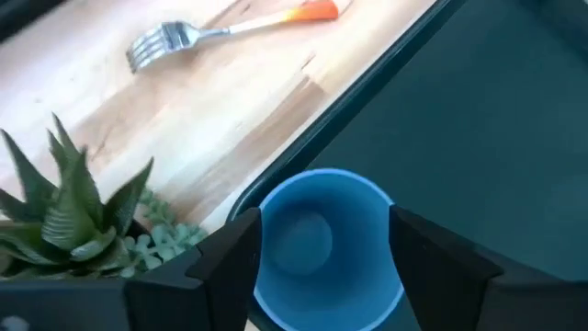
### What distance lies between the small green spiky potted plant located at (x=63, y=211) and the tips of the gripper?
11.6 centimeters

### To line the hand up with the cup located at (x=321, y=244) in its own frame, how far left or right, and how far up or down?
1.0 centimeters right, then 8.8 centimeters down

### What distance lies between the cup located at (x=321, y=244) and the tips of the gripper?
14.5 centimeters

